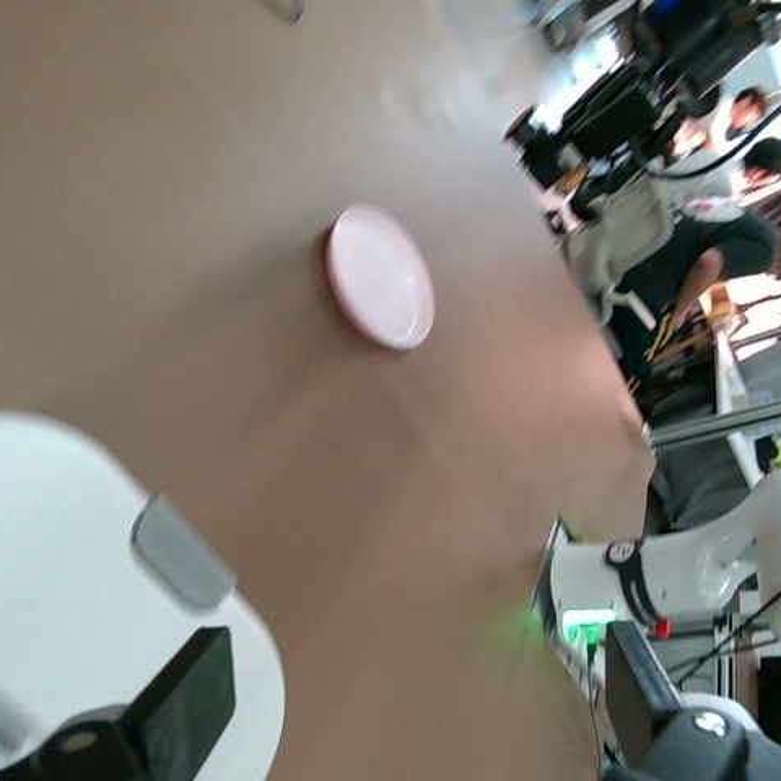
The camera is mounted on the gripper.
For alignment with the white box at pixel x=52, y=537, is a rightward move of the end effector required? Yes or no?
No

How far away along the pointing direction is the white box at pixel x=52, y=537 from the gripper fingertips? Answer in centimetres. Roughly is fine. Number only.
11

